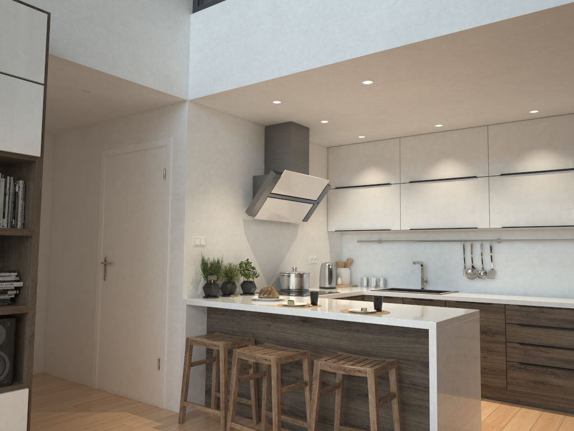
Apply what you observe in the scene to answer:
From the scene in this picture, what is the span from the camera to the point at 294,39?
3331mm

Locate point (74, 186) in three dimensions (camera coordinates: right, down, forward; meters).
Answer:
(-2.06, -0.28, 4.83)

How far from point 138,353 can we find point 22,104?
2285mm

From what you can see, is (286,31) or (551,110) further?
(551,110)

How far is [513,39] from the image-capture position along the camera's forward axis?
2.76 meters

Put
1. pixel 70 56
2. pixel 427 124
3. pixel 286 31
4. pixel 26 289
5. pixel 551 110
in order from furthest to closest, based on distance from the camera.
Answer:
pixel 427 124 → pixel 551 110 → pixel 286 31 → pixel 70 56 → pixel 26 289

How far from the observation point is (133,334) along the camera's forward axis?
413 cm

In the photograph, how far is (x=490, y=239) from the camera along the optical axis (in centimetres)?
474

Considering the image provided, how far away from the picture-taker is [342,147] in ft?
18.0

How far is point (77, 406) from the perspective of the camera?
386cm

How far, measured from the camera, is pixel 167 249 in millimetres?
3935

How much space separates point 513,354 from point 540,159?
166cm

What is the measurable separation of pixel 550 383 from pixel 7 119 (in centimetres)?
414

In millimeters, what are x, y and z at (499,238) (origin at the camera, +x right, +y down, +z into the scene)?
(2027, 216, 4736)

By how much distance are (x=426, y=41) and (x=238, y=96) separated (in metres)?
1.54

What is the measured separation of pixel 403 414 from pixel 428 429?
158 mm

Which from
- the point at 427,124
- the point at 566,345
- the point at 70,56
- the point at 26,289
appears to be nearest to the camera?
the point at 26,289

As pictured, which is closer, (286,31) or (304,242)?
(286,31)

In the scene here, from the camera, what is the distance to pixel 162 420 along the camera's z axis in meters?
3.58

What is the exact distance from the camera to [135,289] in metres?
4.15

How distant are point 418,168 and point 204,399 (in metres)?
2.92

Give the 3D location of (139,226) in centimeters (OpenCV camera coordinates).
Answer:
(-124, 9, 418)

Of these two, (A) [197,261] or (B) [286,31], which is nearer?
(B) [286,31]
